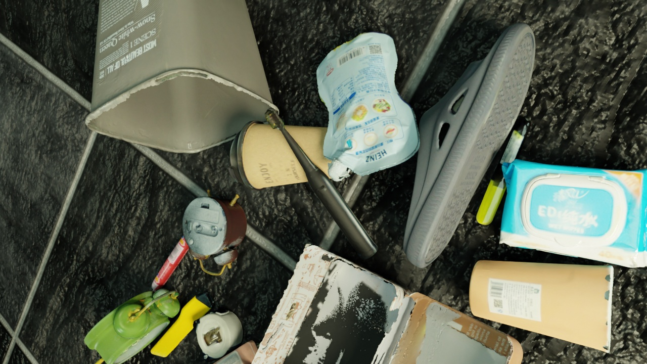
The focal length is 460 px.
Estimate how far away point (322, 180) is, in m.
0.531
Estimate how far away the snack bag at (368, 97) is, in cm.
53.1
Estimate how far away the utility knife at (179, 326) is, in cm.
71.3
